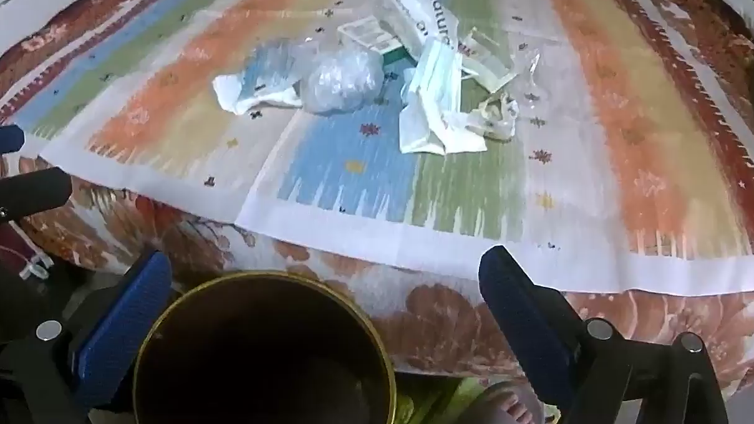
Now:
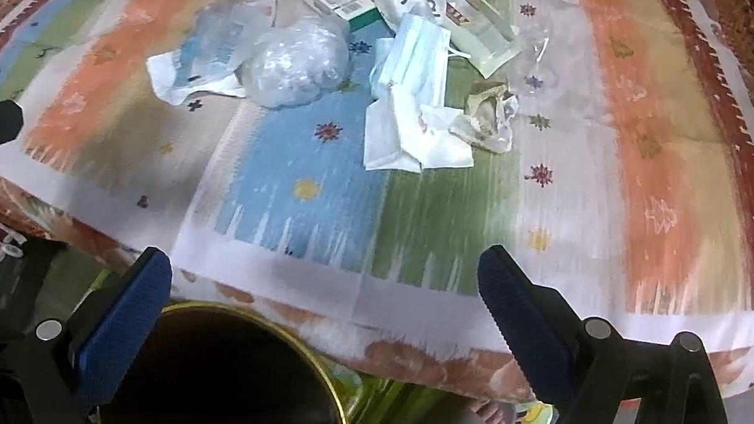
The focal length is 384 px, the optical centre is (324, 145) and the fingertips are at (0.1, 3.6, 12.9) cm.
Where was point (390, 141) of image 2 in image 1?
[420, 130]
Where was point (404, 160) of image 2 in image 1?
[432, 145]
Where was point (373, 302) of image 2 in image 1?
[413, 248]
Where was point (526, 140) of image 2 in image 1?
[527, 134]
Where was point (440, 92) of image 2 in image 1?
[456, 102]
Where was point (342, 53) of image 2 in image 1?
[379, 75]
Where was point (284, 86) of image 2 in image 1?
[336, 92]
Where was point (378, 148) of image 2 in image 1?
[410, 136]
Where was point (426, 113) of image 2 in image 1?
[447, 116]
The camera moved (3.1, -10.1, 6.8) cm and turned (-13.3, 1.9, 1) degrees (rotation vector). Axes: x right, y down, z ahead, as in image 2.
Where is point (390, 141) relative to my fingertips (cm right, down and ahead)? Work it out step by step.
Same point in image 1: (420, 130)
Lens distortion: small
Without the rotation = (420, 130) rotated by (13.3, -1.9, -1) degrees = (409, 37)
Parallax in y = 37 - 141 = -104 px
Pixels from centre = 37 - 145 = -108 px
Depth = (focal length * move down - pixels from centre * move ahead) / parallax = (384 * (-10.1) - (-108) * 6.8) / (-104) = (-3878.4 - (-734.4)) / (-104) = -3144 / (-104) = 30.2 cm
Right of the camera = (x - centre x) * depth / focal length = (390 - 324) * 30.2 / 384 = 5.2 cm
Down from the camera = (y - centre y) * depth / focal length = (141 - 145) * 30.2 / 384 = -0.3 cm
Offset = (right, down, depth) - fingertips = (5.2, -0.3, 30.2) - (0.1, 3.6, 12.9) = (5.1, -3.9, 17.3) cm
Between the fingers? no
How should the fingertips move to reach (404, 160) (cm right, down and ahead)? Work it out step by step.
Same point in image 1: (432, 145)
Lens distortion: small
Without the rotation = (432, 145) rotated by (13.3, -1.9, -1) degrees = (420, 53)
Parallax in y = 53 - 160 = -107 px
Pixels from centre = 53 - 145 = -92 px
Depth = (focal length * move down - pixels from centre * move ahead) / parallax = (384 * (-10.1) - (-92) * 6.8) / (-107) = (-3878.4 - (-625.6)) / (-107) = -3252.8 / (-107) = 30.4 cm
Right of the camera ≈ 6.5 cm
Down from the camera ≈ 1.2 cm
Offset = (right, down, depth) - fingertips = (6.5, 1.2, 30.4) - (0.1, 3.6, 12.9) = (6.4, -2.4, 17.5) cm
Between the fingers? no
